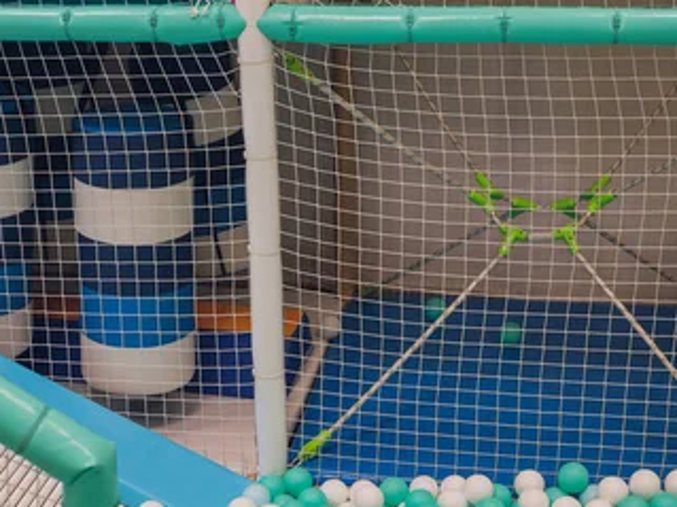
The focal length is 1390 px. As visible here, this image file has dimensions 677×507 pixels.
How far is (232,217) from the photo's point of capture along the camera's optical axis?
378 cm

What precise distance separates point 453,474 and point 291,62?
112 centimetres

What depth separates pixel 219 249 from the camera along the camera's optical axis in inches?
152

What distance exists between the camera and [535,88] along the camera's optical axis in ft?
13.5

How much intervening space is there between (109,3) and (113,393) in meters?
1.05

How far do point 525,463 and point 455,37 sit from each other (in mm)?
1132

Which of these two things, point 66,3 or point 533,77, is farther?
point 533,77

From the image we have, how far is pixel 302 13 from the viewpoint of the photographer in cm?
297

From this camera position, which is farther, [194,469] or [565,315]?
[565,315]

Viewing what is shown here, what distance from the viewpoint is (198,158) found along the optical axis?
3.65 meters

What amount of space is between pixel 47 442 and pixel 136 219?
1.90 m

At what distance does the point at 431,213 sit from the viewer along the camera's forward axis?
14.1 feet

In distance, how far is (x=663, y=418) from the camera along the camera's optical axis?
3.59 metres

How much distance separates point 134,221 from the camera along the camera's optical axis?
3.42 m

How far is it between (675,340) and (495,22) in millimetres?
1408

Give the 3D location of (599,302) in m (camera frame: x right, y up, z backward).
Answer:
(0.79, -0.15, -4.26)

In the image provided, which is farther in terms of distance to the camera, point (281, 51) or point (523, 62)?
point (523, 62)

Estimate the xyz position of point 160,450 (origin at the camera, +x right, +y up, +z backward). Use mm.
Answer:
(-436, -483, -3370)

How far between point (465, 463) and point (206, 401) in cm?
72

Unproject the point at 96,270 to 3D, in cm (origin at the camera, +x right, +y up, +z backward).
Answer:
(-61, -4, -348)

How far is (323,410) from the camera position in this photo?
362 centimetres
